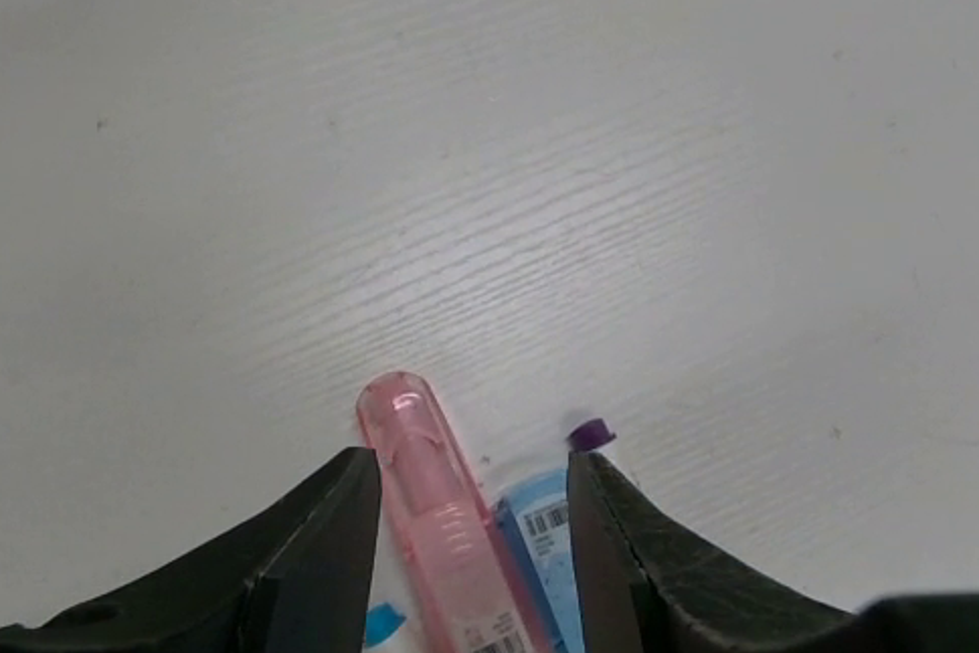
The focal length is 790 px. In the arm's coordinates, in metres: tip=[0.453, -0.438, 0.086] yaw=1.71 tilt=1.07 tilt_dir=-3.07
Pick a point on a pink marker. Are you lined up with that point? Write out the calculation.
Pink marker: at (450, 561)
Going straight down, the gripper lands at: (451, 479)
Error right in the picture ~ 0.000 m
Error up in the picture ~ -0.020 m
Picture right, in the arm's axes = (cos(yaw), sin(yaw)) = (cos(1.71), sin(1.71)) = (-0.139, 0.990)
Picture up, in the arm's axes = (-sin(yaw), cos(yaw)) = (-0.990, -0.139)
Move = error right * picture right + error up * picture up = 0.000 * (-0.139, 0.990) + (-0.020) * (-0.990, -0.139) = (0.020, 0.003) m
Target = tip + move = (0.453, -0.438) + (0.020, 0.003) = (0.473, -0.435) m
Length of the move = sqrt(0.020**2 + 0.003**2) = 0.02022 m
Lined up (within 0.02 m)? 0.02022 >= 0.02, so no
